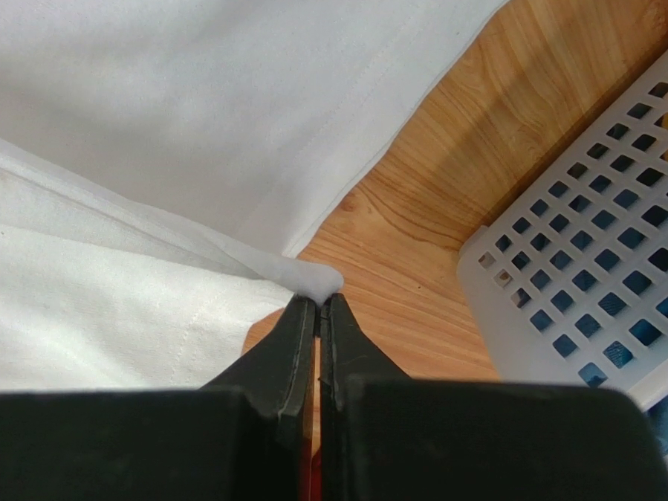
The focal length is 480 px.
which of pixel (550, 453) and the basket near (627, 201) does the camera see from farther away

Between pixel (550, 453) and the basket near (627, 201), the object deeper in the scene is the basket near (627, 201).

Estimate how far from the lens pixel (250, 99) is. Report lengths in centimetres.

From the viewpoint of this photo, pixel (250, 99) is 14.5 centimetres away.

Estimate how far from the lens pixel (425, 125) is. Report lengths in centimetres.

The distance between the lens and pixel (425, 125) is 18.1 centimetres.

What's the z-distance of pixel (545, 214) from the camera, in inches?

Pixel (545, 214) has a depth from the camera of 8.1 inches.

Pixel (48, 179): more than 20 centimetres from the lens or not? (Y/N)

N

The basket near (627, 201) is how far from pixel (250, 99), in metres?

The segment joining pixel (250, 99) and the basket near (627, 201) has a length of 0.140 metres.

